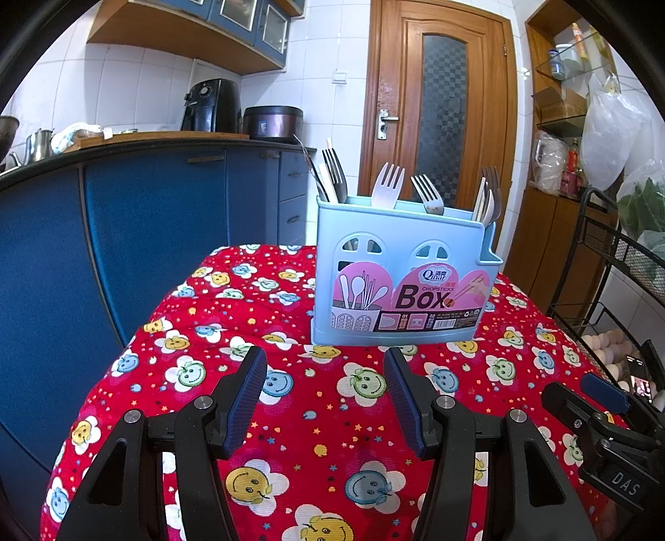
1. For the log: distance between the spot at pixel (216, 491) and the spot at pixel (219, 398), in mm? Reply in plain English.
The 3D distance between the spot at pixel (216, 491) and the spot at pixel (219, 398) comes to 37 millimeters.
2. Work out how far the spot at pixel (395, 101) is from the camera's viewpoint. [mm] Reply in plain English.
The estimated depth of the spot at pixel (395, 101) from the camera is 1079 millimeters.
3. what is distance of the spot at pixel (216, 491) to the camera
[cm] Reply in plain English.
The camera is separated from the spot at pixel (216, 491) by 4.2 centimeters.
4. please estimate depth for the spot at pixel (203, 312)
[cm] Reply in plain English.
The camera sees the spot at pixel (203, 312) at a depth of 28.0 centimeters.
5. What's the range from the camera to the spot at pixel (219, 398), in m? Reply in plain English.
From where the picture was taken, the spot at pixel (219, 398) is about 0.076 meters away.
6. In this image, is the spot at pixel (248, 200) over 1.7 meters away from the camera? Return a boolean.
false
